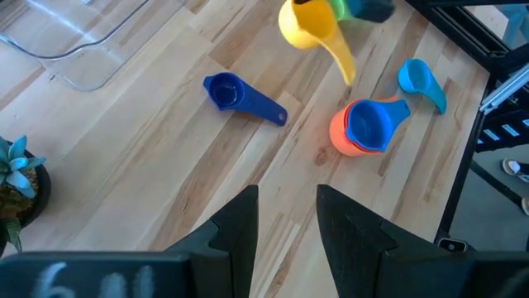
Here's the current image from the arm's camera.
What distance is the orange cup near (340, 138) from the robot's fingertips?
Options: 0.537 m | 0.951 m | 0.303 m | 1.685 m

0.303 m

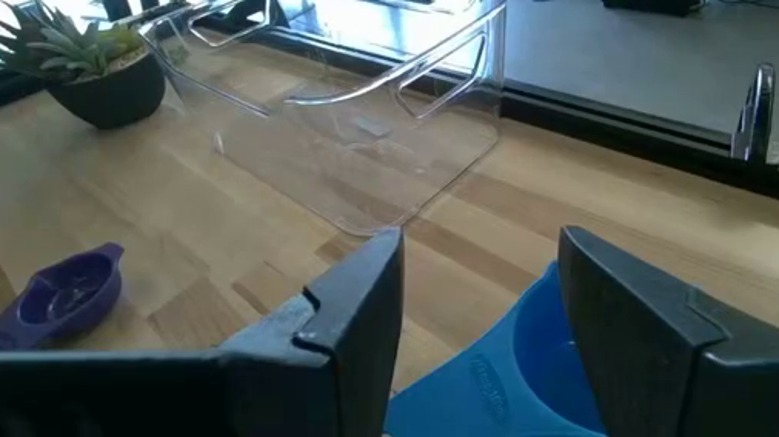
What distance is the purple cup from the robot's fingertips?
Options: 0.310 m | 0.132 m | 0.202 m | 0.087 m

0.310 m

